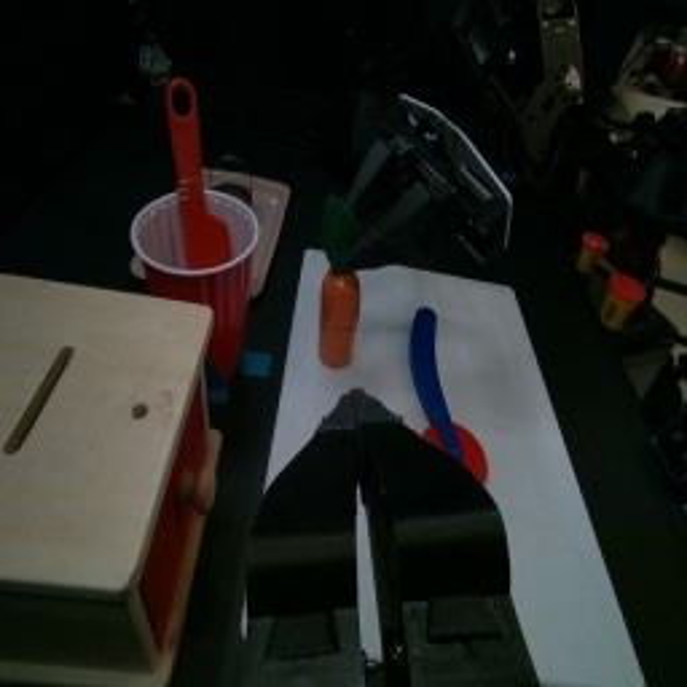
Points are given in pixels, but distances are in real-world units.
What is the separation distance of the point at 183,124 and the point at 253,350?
15.3 cm

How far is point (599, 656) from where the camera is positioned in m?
0.283

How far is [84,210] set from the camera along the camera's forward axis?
0.473m

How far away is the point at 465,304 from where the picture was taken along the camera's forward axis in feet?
1.574

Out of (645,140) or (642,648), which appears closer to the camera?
(642,648)

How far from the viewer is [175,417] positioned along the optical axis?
0.661 ft

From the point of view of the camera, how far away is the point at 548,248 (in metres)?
0.584

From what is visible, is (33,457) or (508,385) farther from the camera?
(508,385)

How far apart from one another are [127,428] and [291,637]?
153 mm

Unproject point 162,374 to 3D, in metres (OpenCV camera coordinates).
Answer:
(-0.094, 0.011, 0.216)

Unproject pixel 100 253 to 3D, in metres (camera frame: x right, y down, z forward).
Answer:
(-0.253, -0.073, 0.433)

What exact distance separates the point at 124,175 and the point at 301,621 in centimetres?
56.2

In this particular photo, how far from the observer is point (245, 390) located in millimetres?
362

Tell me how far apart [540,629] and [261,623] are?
0.930ft

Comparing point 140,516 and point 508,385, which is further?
point 508,385

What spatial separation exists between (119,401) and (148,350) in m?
0.029

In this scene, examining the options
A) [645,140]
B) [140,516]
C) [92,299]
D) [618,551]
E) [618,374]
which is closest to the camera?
[140,516]

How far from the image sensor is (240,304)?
322 mm

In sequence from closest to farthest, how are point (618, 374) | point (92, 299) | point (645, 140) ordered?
point (92, 299) < point (618, 374) < point (645, 140)

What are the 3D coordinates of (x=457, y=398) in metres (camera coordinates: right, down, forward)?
(0.107, 0.036, 0.396)

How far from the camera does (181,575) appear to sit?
0.786 ft

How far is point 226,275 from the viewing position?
11.44 inches

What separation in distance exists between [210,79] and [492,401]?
0.617m
